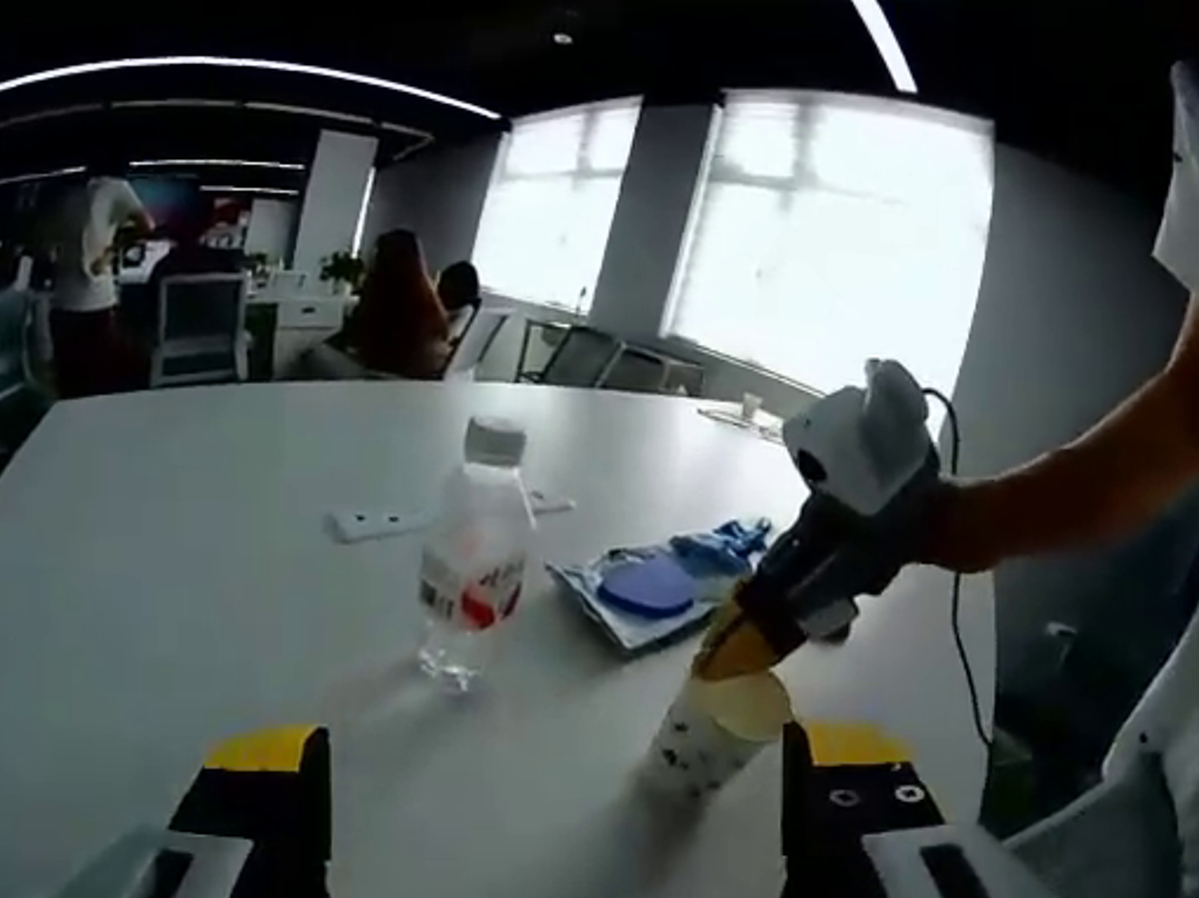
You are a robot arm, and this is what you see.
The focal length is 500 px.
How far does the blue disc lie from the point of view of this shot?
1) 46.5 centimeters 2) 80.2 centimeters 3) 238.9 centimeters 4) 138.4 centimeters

1

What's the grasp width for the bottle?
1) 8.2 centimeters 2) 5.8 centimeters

2

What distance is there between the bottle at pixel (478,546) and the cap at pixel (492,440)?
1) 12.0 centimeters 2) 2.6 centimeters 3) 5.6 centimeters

3

